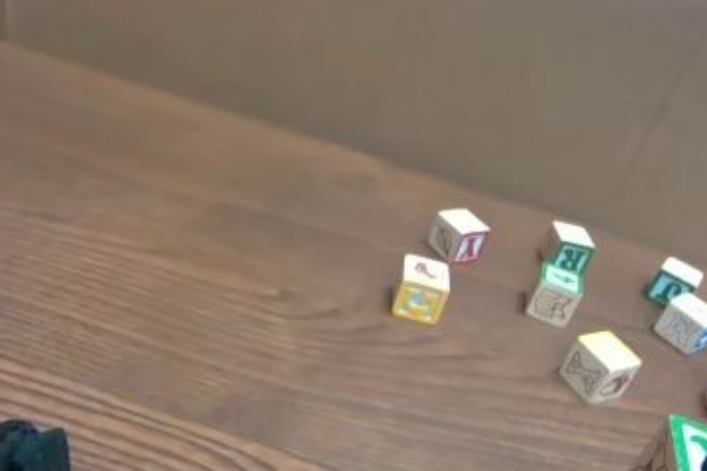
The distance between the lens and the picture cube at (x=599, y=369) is 15.0 inches.
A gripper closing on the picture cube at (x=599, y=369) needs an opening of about 1.5 inches.
